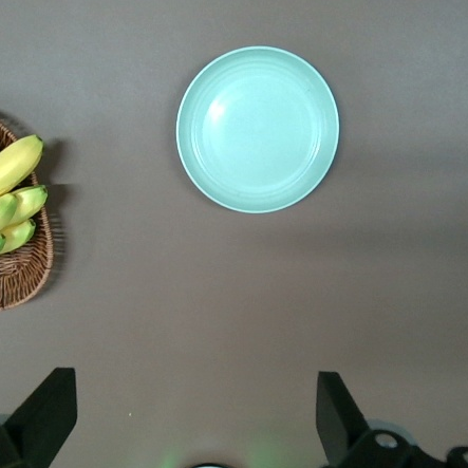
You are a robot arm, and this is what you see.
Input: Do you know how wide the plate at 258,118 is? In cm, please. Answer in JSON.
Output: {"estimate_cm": 20}
